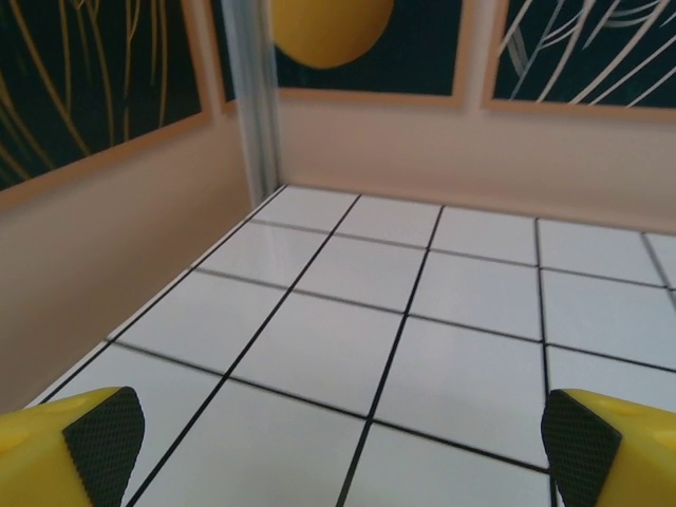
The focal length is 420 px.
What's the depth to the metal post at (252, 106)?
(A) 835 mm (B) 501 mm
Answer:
B
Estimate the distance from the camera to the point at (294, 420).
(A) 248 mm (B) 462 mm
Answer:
A
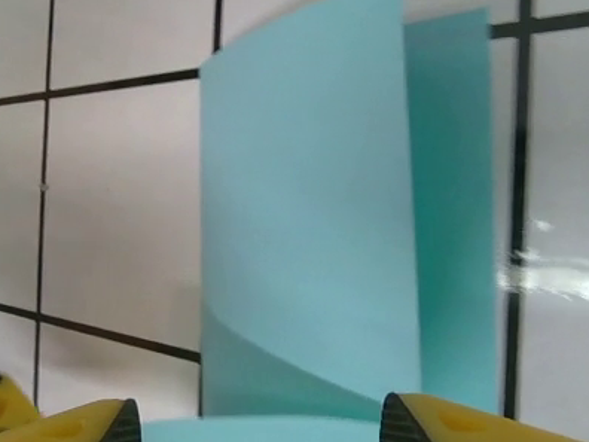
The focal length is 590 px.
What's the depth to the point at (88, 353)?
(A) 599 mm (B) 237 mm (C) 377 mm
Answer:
B
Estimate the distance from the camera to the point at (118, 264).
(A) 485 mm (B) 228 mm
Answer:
B
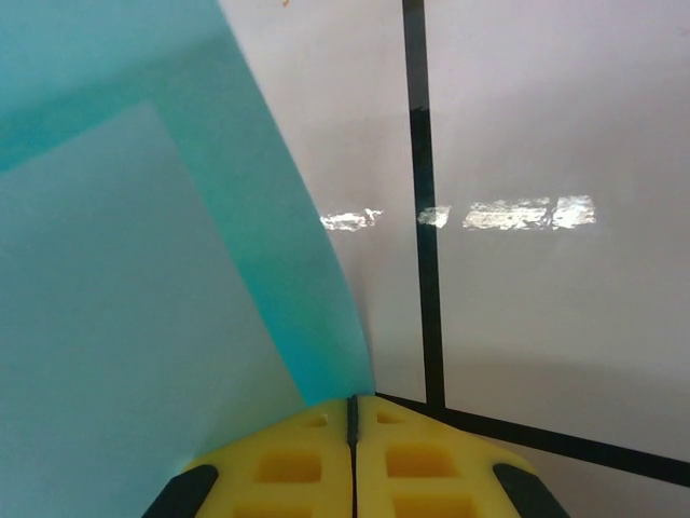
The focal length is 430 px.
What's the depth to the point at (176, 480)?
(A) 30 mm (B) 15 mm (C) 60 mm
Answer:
C
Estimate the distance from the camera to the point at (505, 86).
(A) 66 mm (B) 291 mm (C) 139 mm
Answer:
A
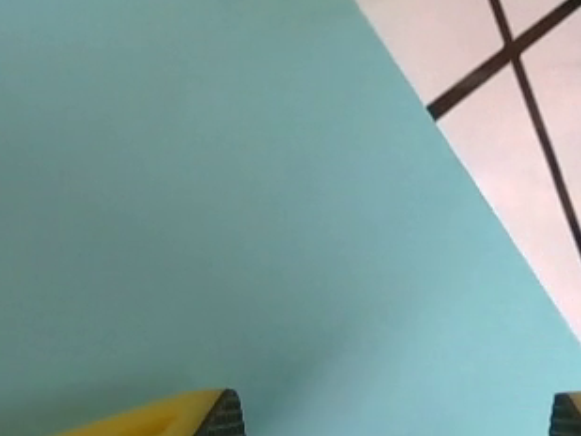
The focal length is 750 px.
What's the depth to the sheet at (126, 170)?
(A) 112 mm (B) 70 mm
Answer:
A
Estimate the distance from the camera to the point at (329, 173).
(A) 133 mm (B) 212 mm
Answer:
A
